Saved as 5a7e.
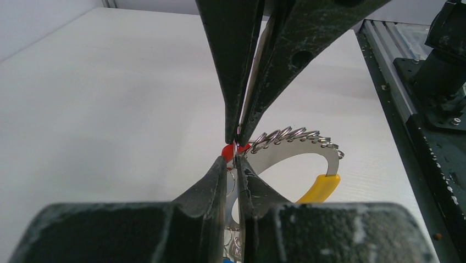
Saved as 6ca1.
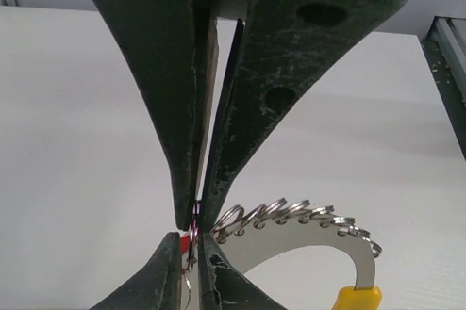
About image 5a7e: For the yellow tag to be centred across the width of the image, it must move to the left.
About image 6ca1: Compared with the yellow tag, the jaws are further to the left in the image.
